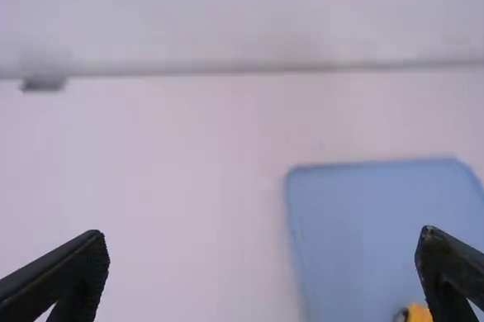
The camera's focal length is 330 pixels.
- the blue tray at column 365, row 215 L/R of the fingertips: Right
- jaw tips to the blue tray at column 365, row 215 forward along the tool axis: 242 millimeters
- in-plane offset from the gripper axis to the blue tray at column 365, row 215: Right 130 millimeters, down 198 millimeters
